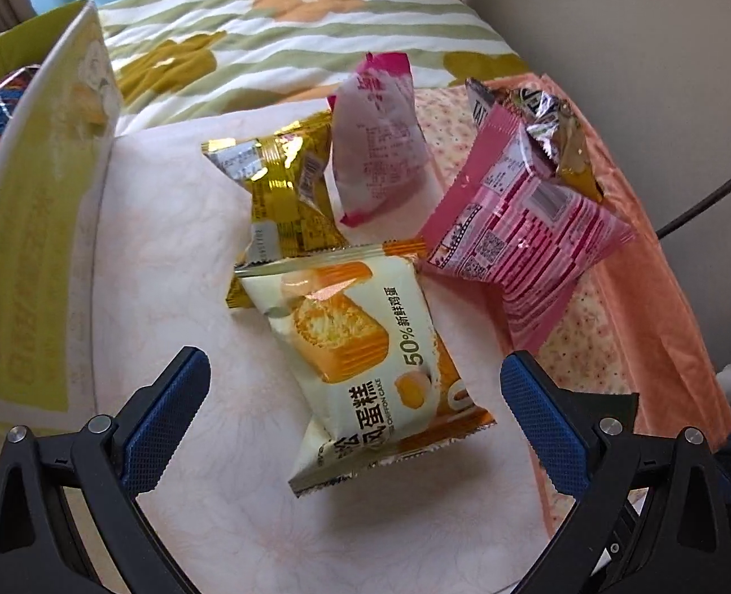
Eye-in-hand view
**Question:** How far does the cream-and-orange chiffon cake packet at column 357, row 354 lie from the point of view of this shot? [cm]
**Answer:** 15.7 centimetres

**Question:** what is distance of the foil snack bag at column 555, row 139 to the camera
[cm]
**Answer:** 21.0 centimetres

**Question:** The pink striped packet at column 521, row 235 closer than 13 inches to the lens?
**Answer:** yep

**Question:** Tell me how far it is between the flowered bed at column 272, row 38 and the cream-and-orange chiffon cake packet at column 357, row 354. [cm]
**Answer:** 79.1 centimetres

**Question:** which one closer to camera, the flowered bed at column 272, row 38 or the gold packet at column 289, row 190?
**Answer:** the gold packet

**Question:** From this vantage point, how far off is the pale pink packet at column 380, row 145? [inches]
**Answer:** 8.3 inches

